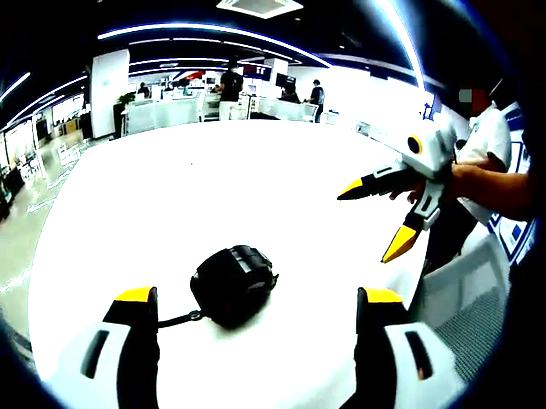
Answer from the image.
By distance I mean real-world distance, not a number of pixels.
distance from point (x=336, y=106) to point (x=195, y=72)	5.08 metres
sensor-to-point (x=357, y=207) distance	0.42 metres
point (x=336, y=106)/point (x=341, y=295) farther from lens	point (x=336, y=106)
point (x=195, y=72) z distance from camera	4.64 metres
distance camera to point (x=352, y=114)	4.84 metres
